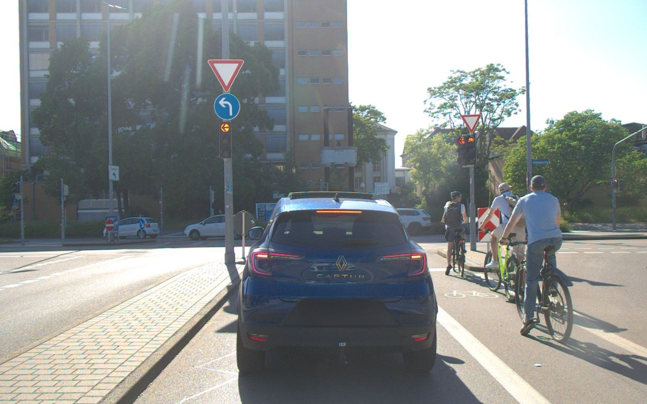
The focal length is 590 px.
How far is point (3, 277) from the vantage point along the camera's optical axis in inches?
545

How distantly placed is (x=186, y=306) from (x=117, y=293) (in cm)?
263

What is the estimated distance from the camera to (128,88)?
164 feet

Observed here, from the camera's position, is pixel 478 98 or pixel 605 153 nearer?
pixel 605 153

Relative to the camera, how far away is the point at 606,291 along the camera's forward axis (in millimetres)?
10110

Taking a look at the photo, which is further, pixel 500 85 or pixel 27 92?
pixel 27 92

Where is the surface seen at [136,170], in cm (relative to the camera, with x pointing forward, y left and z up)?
(4873, 1532, 244)

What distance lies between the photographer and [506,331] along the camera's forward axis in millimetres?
7107

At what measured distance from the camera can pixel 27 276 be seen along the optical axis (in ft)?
45.2

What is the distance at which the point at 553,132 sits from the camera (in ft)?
144

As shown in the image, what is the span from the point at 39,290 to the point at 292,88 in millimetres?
70328

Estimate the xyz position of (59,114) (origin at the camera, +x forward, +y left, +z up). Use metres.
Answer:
(50.43, 22.33, 7.06)

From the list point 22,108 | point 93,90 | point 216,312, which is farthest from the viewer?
point 22,108

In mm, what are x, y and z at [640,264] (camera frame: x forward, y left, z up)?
(13871, -7505, -1419)

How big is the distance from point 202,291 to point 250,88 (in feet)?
152

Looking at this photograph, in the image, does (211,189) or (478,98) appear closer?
(211,189)

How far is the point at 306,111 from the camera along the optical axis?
7967 cm

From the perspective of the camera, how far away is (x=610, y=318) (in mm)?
7814

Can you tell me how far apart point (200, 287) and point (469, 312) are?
173 inches

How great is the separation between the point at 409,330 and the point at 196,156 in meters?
49.1

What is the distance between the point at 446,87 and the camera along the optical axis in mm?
65870

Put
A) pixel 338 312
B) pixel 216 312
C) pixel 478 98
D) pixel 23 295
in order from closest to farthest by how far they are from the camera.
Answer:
pixel 338 312 < pixel 216 312 < pixel 23 295 < pixel 478 98

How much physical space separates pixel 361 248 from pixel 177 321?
124 inches
